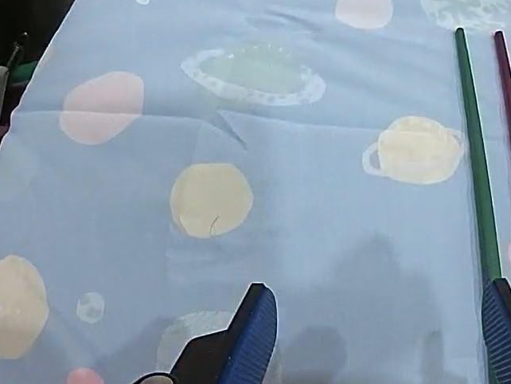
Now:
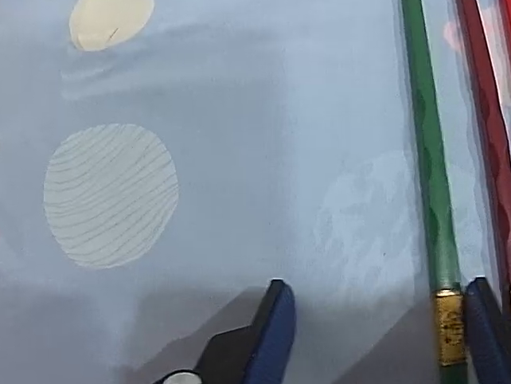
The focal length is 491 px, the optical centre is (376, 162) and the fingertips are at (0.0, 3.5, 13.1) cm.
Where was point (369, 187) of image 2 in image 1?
out of view
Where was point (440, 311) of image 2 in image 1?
out of view
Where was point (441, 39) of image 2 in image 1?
[505, 257]
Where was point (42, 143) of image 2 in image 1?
[151, 316]
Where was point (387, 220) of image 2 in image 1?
out of view
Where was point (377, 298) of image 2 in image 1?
out of view
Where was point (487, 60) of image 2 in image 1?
out of view
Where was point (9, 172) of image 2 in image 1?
[117, 336]
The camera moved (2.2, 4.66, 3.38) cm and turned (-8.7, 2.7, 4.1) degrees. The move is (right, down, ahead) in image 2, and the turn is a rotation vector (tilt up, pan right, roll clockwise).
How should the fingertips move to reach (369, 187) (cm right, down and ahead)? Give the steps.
Same point in image 1: out of view, so can't triangulate
Estimated depth: about 13.8 cm
Right of the camera = (x - centre x) * depth / focal length = (369 - 376) * 13.8 / 491 = -0.2 cm
Down from the camera = (y - centre y) * depth / focal length = (187 - 162) * 13.8 / 491 = 0.7 cm
From the fingertips = (right, down, depth) - fingertips = (-0.2, 0.7, 13.8) - (0.0, 3.5, 13.1) = (-0.2, -2.8, 0.7) cm
If I closed now, would that point be between the fingertips? no
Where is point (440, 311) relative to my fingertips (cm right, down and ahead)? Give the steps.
Same point in image 1: out of view, so can't triangulate
Estimated depth: about 12.5 cm
Right of the camera = (x - centre x) * depth / focal length = (440 - 376) * 12.5 / 491 = 1.6 cm
Down from the camera = (y - centre y) * depth / focal length = (311 - 162) * 12.5 / 491 = 3.8 cm
From the fingertips = (right, down, depth) - fingertips = (1.6, 3.8, 12.5) - (0.0, 3.5, 13.1) = (1.6, 0.3, -0.6) cm
If I closed now, would that point be between the fingertips? yes
